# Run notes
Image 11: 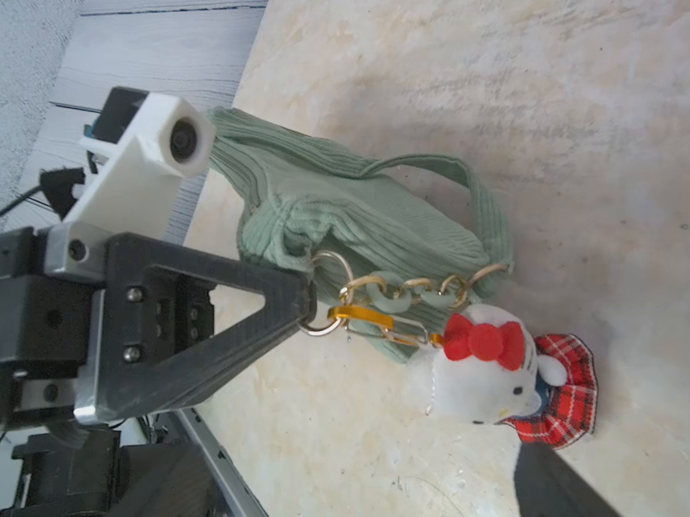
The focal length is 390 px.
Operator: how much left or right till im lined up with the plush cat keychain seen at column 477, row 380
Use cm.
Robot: right by 4.5 centimetres
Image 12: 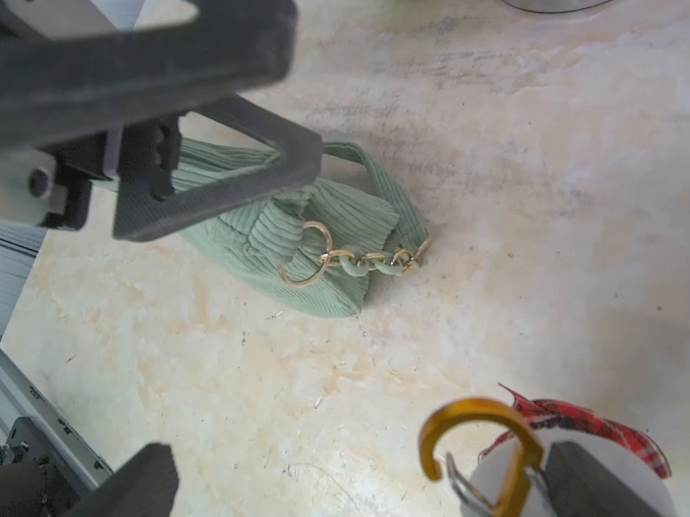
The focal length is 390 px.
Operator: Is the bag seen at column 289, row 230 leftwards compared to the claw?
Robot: yes
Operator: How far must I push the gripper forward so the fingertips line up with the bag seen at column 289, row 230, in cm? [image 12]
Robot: 11.4 centimetres
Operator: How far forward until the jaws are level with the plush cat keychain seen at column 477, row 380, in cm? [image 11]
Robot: 4.8 centimetres
